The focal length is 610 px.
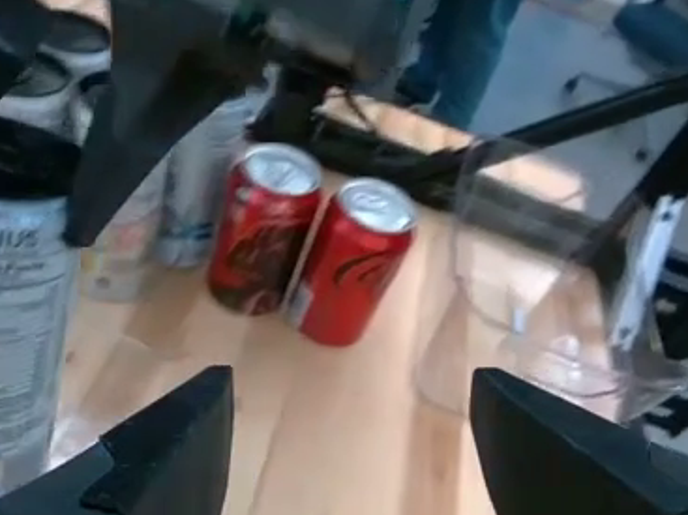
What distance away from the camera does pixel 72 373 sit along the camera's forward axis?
0.383 metres

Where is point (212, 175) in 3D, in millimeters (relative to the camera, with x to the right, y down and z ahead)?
(-92, -57, 423)

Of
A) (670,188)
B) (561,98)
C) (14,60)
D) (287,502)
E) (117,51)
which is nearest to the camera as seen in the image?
(117,51)

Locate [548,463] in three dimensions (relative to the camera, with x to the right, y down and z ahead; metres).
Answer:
(0.026, 0.027, 0.079)

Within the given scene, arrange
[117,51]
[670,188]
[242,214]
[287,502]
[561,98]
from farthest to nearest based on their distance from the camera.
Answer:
[561,98]
[670,188]
[242,214]
[287,502]
[117,51]

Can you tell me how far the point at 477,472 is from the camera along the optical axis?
433 mm

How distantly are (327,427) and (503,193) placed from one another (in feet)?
1.137

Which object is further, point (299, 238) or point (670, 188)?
point (670, 188)

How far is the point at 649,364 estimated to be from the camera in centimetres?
50.0

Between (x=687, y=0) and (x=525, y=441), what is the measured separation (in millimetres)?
3832

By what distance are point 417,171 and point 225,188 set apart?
25.5 centimetres

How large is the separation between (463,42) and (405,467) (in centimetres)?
220.3

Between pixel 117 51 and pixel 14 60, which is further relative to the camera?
pixel 14 60

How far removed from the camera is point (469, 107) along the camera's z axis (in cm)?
256.2

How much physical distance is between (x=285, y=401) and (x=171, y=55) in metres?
0.308

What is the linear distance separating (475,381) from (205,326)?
0.364m

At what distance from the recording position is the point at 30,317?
0.608 feet

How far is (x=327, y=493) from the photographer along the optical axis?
383mm

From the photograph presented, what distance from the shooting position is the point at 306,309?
44.9 cm

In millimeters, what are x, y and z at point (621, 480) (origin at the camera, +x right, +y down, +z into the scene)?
(30, 24, 66)

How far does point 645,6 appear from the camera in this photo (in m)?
3.302

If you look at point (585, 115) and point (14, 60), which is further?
point (585, 115)

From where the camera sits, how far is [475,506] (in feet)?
1.352
